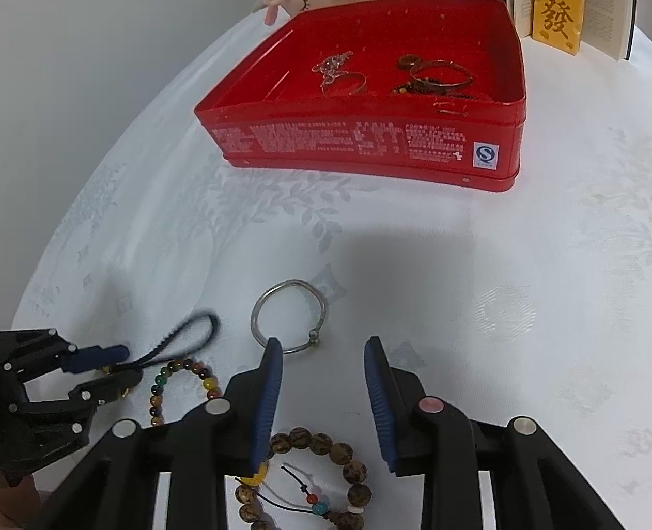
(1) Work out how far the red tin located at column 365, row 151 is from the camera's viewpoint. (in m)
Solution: 0.199
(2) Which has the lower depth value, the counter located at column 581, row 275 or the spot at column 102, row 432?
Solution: counter located at column 581, row 275
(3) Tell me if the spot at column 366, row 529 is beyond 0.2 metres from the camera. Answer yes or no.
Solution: no
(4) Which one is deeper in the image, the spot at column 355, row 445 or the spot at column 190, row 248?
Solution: spot at column 190, row 248
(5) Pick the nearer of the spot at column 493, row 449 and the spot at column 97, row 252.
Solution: spot at column 493, row 449
